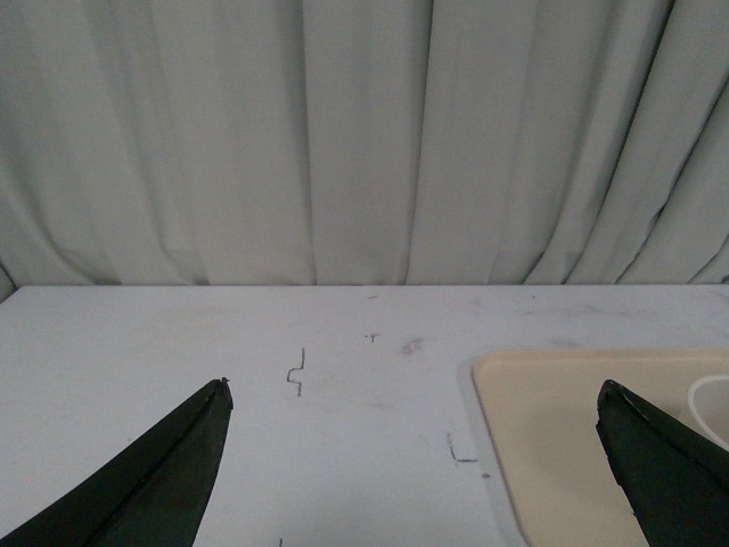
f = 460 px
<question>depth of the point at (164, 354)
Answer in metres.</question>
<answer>Depth: 0.493 m.</answer>
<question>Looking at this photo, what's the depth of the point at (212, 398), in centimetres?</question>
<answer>It's roughly 9.0 cm from the lens.</answer>
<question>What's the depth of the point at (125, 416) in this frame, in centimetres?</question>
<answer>It's 41.8 cm away.</answer>
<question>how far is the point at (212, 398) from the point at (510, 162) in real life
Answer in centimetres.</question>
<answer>Looks like 47.3 cm.</answer>
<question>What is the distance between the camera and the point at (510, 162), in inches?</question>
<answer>Approximately 19.5 in.</answer>
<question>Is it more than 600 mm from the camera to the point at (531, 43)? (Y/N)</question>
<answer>N</answer>
